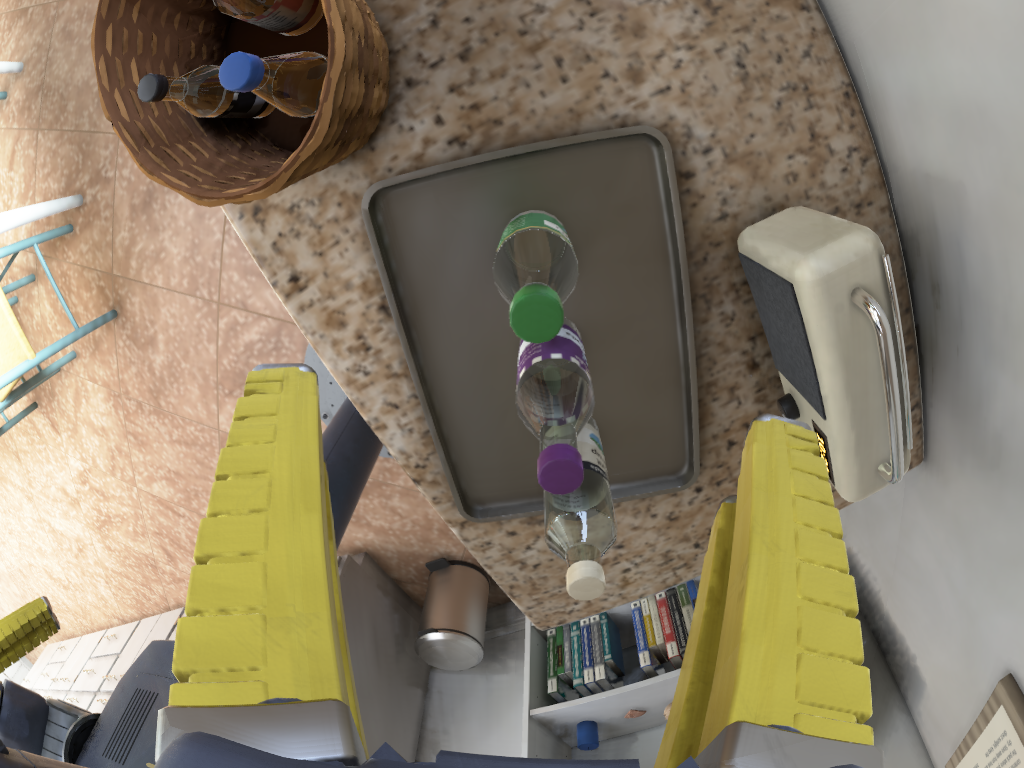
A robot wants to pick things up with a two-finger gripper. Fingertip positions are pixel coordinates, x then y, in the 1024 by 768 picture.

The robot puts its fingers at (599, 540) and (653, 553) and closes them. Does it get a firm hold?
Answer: No

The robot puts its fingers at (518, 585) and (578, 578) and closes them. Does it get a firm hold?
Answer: No

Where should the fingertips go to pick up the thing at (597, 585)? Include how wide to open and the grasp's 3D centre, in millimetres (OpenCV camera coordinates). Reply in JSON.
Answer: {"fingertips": [[551, 561], [614, 554]], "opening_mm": 48, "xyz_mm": [54, 133, 368]}

